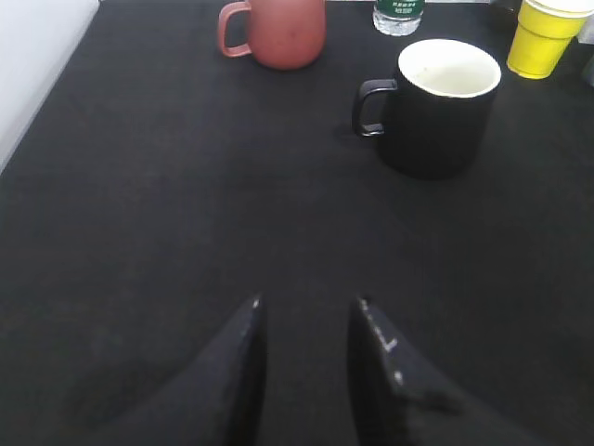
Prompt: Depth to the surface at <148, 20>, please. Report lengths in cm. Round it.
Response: about 57 cm

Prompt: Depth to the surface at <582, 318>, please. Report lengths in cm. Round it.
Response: about 30 cm

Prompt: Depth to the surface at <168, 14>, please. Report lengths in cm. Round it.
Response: about 58 cm

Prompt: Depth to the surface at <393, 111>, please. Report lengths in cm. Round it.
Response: about 37 cm

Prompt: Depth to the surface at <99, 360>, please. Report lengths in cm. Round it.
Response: about 28 cm

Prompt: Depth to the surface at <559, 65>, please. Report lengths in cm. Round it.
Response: about 51 cm

